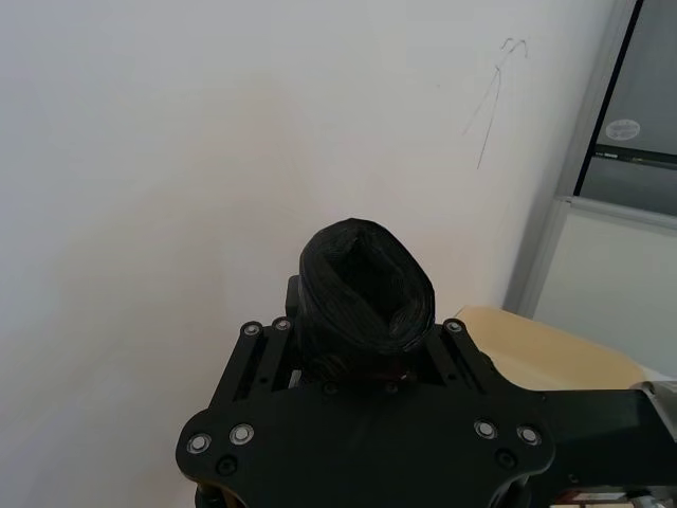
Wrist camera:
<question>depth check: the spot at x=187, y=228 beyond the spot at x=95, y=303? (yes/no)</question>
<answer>Yes</answer>
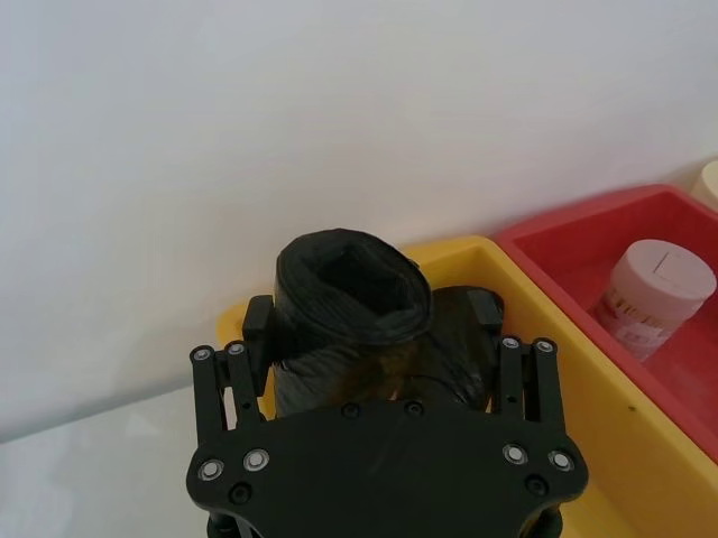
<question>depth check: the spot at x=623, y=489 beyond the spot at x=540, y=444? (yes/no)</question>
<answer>Yes</answer>
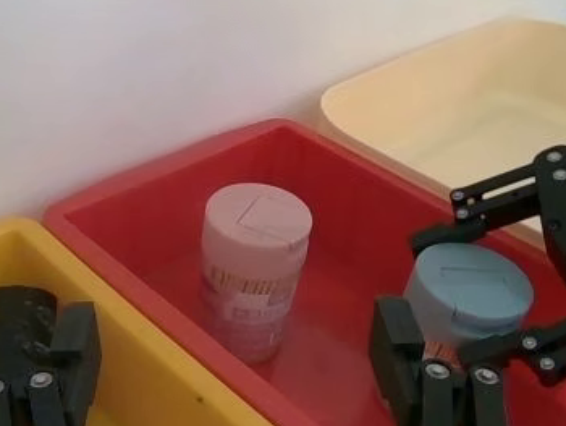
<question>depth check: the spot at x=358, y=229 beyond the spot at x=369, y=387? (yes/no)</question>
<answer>Yes</answer>
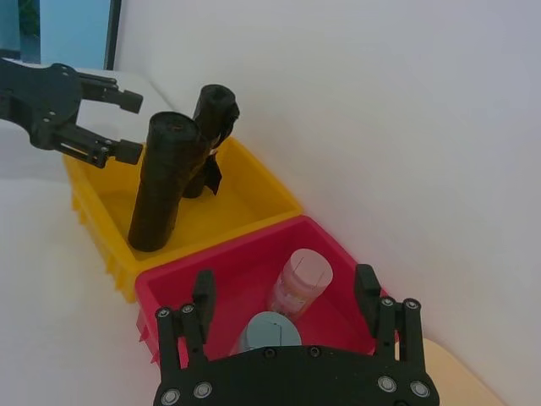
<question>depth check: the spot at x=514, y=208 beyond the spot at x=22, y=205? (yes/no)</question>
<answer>No</answer>
